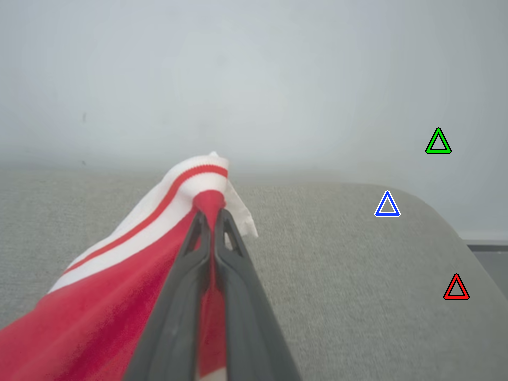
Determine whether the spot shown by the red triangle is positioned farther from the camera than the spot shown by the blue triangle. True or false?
false

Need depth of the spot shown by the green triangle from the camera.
Close to 467 mm.

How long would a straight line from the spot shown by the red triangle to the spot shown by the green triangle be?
Roughly 322 mm in a straight line.

